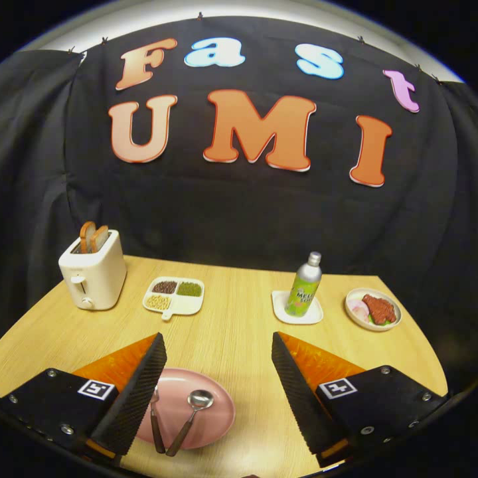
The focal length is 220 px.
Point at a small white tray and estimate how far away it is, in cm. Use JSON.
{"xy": [184, 306], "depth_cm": 52.9}
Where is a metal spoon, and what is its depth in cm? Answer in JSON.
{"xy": [202, 399], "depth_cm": 26.1}
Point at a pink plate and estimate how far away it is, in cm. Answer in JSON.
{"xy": [180, 380], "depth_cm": 31.9}
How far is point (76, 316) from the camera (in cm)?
45.2
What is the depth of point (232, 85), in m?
0.508
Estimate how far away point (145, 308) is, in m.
0.520
